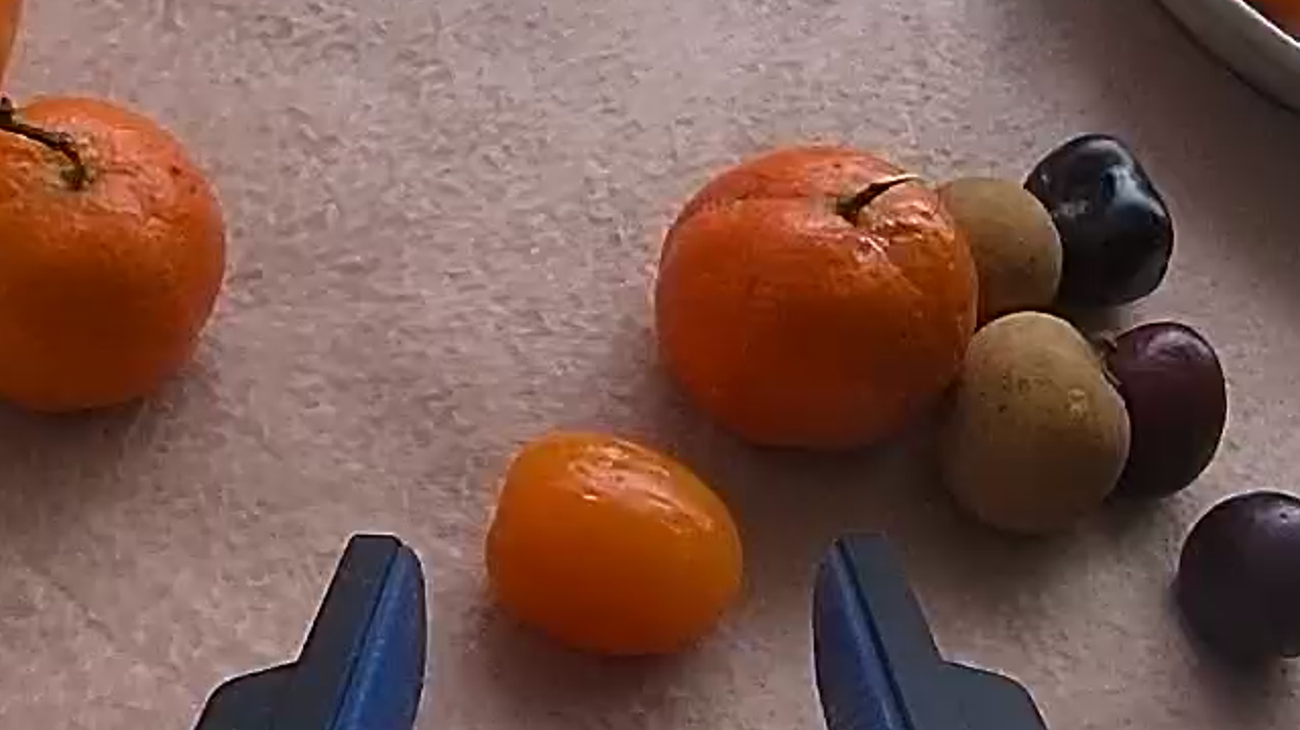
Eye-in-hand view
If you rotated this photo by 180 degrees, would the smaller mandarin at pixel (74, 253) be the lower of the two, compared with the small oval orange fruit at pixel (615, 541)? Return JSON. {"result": "yes"}
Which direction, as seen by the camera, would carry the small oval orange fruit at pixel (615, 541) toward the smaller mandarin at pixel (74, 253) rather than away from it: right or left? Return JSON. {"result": "left"}
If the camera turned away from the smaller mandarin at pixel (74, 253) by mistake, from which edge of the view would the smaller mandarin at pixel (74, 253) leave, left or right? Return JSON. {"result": "left"}
